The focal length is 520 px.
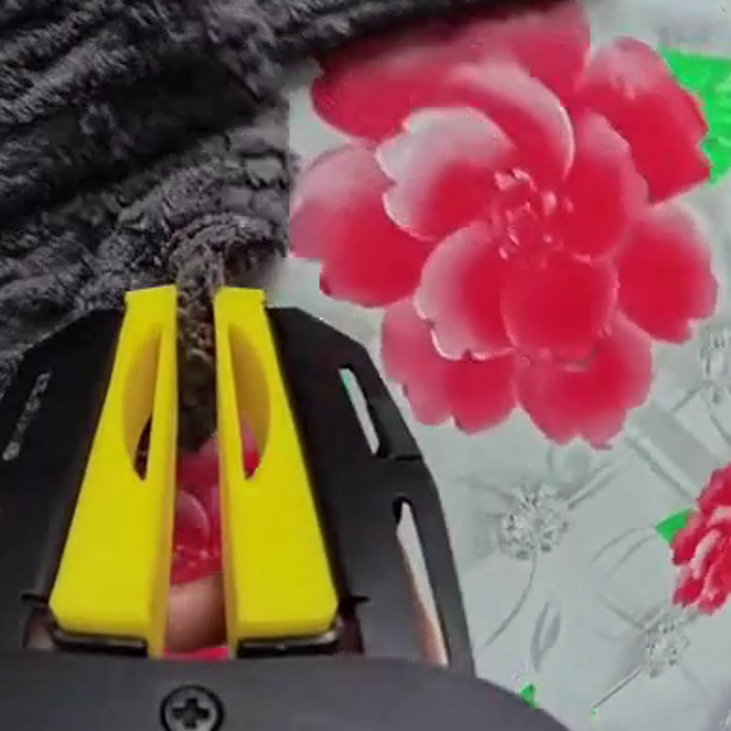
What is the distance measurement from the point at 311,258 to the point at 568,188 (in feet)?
0.387

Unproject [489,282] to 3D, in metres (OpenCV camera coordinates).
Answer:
(0.053, -0.033, 0.222)

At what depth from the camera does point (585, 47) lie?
0.721 feet

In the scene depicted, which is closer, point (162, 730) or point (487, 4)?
point (162, 730)

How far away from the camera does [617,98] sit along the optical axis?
0.224 m

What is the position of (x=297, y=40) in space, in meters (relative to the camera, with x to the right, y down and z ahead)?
(-0.020, -0.133, 0.192)

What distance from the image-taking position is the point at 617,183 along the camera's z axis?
22.6 cm

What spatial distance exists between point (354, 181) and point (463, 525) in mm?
150

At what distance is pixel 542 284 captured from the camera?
22.5 cm

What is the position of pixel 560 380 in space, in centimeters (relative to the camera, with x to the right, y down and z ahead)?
(8.5, 0.7, 23.0)

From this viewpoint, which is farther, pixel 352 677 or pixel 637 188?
pixel 637 188

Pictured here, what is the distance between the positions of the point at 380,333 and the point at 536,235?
0.261ft

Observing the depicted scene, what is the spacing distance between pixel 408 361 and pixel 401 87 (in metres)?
0.115

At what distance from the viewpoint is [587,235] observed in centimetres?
22.6

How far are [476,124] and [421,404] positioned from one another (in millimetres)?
119

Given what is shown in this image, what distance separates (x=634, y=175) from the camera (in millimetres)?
227

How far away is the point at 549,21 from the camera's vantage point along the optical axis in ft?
0.709

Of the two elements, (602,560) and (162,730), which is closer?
(162,730)

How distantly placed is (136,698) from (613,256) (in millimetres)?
240

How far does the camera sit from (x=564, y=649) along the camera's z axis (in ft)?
0.804

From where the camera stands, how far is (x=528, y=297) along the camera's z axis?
0.224m
